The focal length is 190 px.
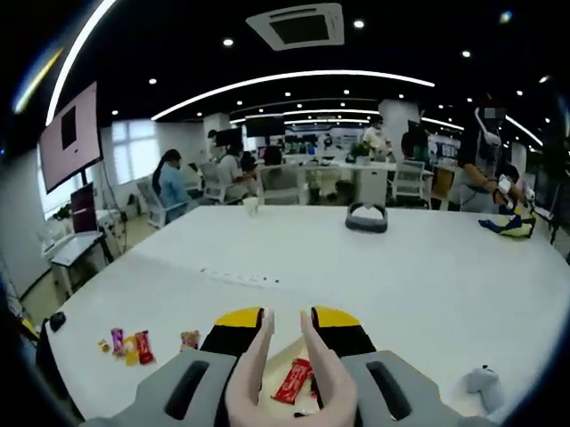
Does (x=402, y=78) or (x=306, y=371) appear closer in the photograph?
(x=306, y=371)

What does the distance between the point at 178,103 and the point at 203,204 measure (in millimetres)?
3511

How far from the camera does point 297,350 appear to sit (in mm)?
260

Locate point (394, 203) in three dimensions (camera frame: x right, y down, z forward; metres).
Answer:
(1.480, -0.240, 2.337)

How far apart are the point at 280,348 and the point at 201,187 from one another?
3456 mm

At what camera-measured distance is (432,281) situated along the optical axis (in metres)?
0.370

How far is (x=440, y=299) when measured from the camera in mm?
308

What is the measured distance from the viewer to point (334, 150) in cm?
538.3

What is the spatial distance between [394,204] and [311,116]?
400.9cm

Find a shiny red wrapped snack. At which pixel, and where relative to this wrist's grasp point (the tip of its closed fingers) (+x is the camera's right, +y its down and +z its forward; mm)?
(292, 381), offset (-4, 183, 77)

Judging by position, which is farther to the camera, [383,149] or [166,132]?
[166,132]

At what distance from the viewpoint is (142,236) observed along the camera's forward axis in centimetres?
270.0

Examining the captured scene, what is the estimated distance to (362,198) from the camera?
2.570 meters

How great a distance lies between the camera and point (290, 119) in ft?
16.676

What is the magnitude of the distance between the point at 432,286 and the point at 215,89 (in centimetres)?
470.2

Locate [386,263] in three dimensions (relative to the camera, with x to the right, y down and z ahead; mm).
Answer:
(282, 124, 477)

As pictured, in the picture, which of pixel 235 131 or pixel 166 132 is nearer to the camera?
pixel 235 131

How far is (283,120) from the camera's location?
2666 millimetres
